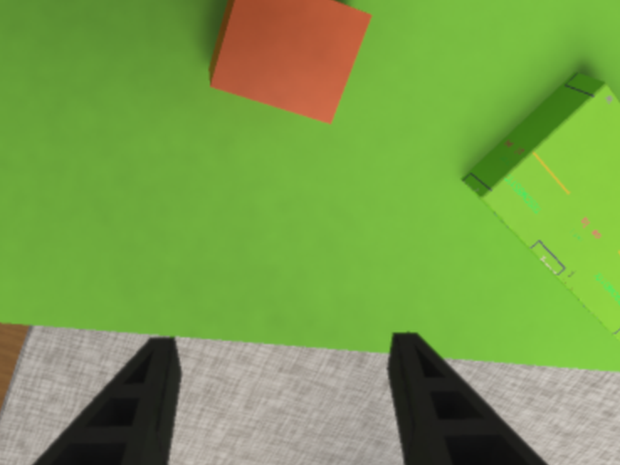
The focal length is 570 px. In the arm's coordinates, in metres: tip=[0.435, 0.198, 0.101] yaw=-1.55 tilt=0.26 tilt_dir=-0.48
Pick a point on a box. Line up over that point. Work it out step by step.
Box: pixel (598, 207)
Going straight down, the gripper lands at: (233, 114)
Gap right in the image ≈ 0.182 m
Gap up in the image ≈ -0.050 m
Image right, in the arm's axes = (cos(yaw), sin(yaw)) = (cos(-1.55), sin(-1.55)) = (0.021, -1.000)
Image up, in the arm's axes = (-sin(yaw), cos(yaw)) = (1.000, 0.021)
Move = gap right × image right + gap up × image up = 0.182 × (0.021, -1.000) + (-0.050) × (1.000, 0.021) = (-0.046, -0.183) m
Target = tip + move = (0.435, 0.198) + (-0.046, -0.183) = (0.389, 0.015) m
Distance to move = √((-0.046)² + (-0.183)²) = 0.189 m
Lined up before moving (within 0.02 m)? 0.189 ≥ 0.02, so no
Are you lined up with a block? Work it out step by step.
Block: pixel (286, 46)
Going straight down, the gripper lands at: (233, 114)
Gap right in the image ≈ 0.021 m
Gap up in the image ≈ 0.037 m
Image right, in the arm's axes = (cos(yaw), sin(yaw)) = (cos(-1.55), sin(-1.55)) = (0.021, -1.000)
Image up, in the arm's axes = (-sin(yaw), cos(yaw)) = (1.000, 0.021)
Move = gap right × image right + gap up × image up = 0.021 × (0.021, -1.000) + 0.037 × (1.000, 0.021) = (0.037, -0.020) m
Target = tip + move = (0.435, 0.198) + (0.037, -0.020) = (0.472, 0.178) m
Distance to move = √(0.037² + (-0.020)²) = 0.042 m
Lined up (within 0.02 m)? 0.042 ≥ 0.02, so no
